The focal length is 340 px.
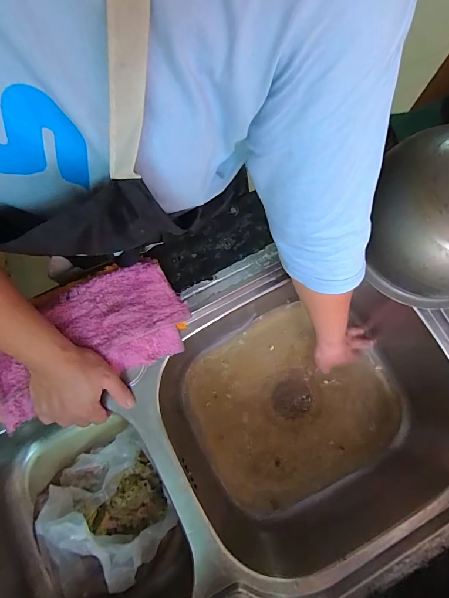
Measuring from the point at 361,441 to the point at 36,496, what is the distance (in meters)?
0.556

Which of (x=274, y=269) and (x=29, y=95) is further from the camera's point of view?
(x=274, y=269)

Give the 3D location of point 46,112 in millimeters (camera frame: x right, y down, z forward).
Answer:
(-106, -110, 206)

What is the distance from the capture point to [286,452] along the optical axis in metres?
0.588

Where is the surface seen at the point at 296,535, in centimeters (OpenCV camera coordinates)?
(11.9, 39.3, 55.4)

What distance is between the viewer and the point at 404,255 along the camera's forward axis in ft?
1.325

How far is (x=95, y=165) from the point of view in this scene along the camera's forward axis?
0.233 m

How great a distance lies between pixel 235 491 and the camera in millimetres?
570

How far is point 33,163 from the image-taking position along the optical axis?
0.235 m

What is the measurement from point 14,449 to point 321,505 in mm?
512

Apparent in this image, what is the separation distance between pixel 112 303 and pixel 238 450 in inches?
13.47

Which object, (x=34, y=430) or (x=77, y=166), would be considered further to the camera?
(x=34, y=430)

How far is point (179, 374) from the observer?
0.606 m

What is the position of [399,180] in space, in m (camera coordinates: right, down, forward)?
(0.202, -0.136, 0.394)

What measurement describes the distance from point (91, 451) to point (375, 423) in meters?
0.496

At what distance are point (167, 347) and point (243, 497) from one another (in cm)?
31.3

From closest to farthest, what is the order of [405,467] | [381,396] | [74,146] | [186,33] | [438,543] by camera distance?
[186,33]
[74,146]
[438,543]
[405,467]
[381,396]

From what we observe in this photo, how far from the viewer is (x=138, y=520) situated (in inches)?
21.09

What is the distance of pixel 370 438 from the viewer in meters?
0.594

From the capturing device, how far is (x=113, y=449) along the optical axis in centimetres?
53.8

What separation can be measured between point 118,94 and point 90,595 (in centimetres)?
70.7

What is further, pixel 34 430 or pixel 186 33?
pixel 34 430

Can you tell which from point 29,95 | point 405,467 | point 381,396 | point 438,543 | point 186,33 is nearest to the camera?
point 186,33
